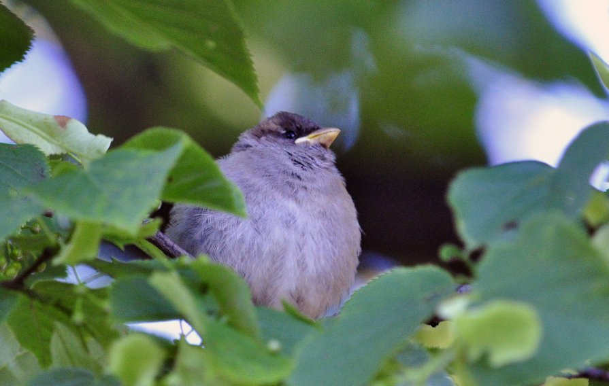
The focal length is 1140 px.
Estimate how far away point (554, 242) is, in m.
0.208
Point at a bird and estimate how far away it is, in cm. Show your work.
Location: (282, 217)
Opposite edges: (262, 121), (303, 313)
Apparent span = √((303 − 262)² + (313 − 121)²) = 196 px
Real span ≈ 7.0 cm
Distance = focal length × real span / apparent span = 1140 × 7.0 / 196 = 40.7 cm
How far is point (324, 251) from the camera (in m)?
0.405
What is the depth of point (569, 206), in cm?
22.0
